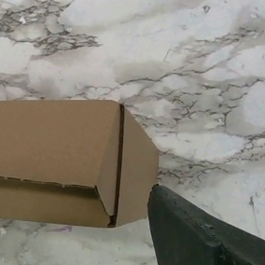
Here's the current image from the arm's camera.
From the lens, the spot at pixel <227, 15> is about 39.0 centimetres away.
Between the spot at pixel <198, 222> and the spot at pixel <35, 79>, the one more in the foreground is the spot at pixel <198, 222>.
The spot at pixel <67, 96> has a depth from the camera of 40.2 centimetres.
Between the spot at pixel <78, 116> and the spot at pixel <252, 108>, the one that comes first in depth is the spot at pixel <78, 116>.
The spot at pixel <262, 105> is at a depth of 37.3 centimetres.
